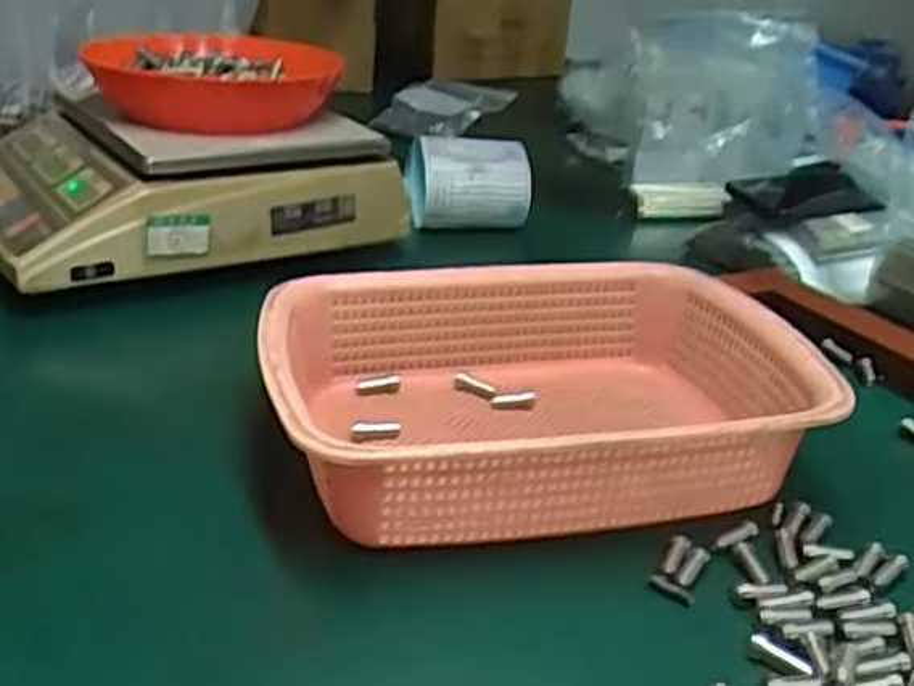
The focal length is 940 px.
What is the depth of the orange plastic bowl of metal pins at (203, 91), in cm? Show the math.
Edges: (80, 60), (344, 60)
Real size ≈ 23.2 cm
Size in the image = 344 - 80 = 264 px
Depth = focal length * real size / size in the image = 940 * 23.2 / 264 = 82.6 cm
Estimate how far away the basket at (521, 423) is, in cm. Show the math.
Edges: (275, 415), (852, 385)
Real size ≈ 33.4 cm
Size in the image = sqrt((852 - 275)^2 + (415 - 385)^2) = 578 px
Depth = focal length * real size / size in the image = 940 * 33.4 / 578 = 54.3 cm
